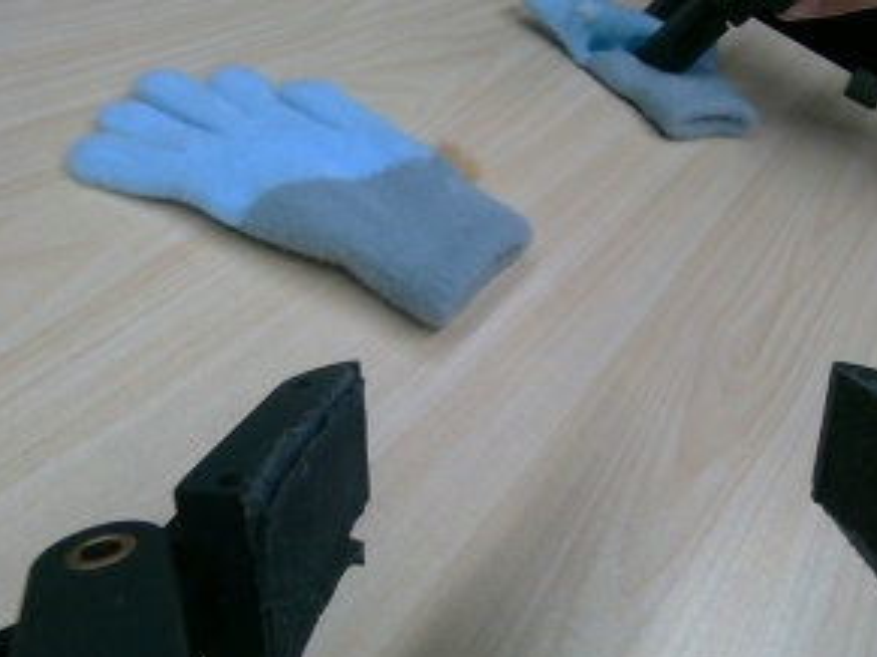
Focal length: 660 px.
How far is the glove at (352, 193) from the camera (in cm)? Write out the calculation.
Real size ~ 13.6 cm
Edge pixels: (125, 99), (512, 260)
Size in pixels = sqrt((512 - 125)**2 + (260 - 99)**2) = 419 px
Depth = focal length * real size / size in pixels = 660 * 13.6 / 419 = 21.4 cm
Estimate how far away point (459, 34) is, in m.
0.306
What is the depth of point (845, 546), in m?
0.187
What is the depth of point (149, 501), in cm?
14.2
